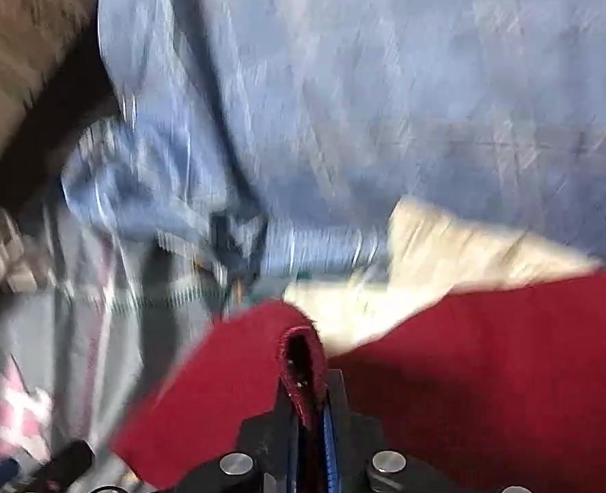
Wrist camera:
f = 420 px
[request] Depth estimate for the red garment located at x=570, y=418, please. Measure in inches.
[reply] Around 5.7in
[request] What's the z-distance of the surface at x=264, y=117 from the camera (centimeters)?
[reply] Around 35.8cm
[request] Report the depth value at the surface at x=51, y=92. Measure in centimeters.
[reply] Around 41.6cm
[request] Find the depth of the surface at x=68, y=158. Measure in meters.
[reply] Around 0.456m
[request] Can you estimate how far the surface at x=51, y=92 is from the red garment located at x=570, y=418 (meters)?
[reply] Around 0.561m
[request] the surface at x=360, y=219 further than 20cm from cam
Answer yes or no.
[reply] Yes
